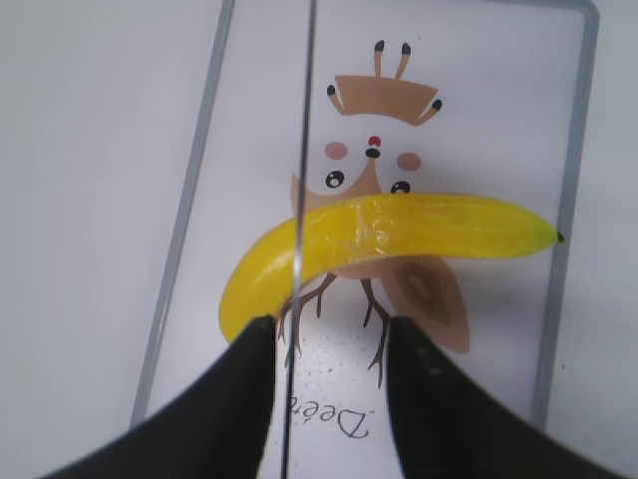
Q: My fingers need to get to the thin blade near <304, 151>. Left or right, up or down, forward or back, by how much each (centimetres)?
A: Left 1.3 cm, up 1.2 cm, forward 18.6 cm
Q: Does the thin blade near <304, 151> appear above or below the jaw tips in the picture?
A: Above
